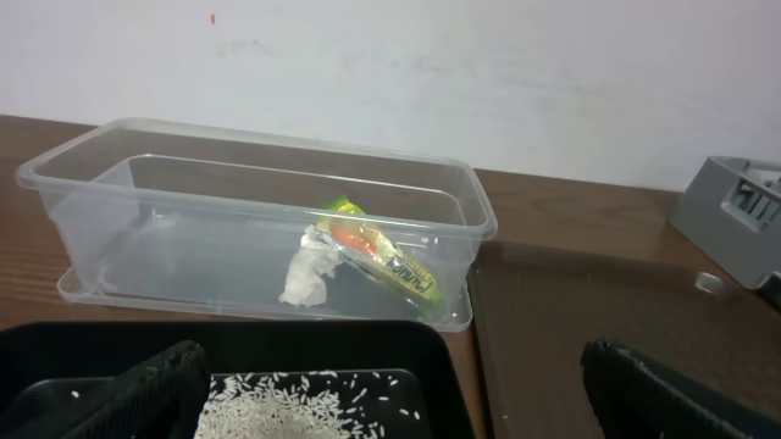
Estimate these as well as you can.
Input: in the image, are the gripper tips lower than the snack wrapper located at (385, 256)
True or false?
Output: True
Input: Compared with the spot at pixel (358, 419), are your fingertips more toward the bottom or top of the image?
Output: Top
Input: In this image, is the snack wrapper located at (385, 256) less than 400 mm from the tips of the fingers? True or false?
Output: True
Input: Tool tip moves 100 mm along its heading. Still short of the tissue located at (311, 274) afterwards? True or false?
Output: True
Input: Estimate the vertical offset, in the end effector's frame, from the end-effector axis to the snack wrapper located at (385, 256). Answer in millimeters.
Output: 75 mm down
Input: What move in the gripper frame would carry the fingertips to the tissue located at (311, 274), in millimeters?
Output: 60 mm to the left / 92 mm down / 173 mm forward
